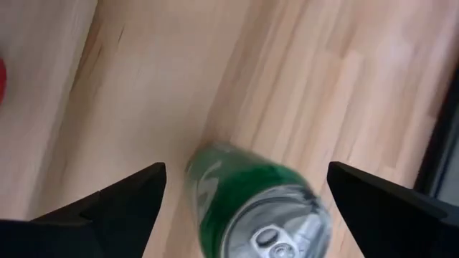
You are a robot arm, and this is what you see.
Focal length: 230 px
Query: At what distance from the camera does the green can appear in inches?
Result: 3.8
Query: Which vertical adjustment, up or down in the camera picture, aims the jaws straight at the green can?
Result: down
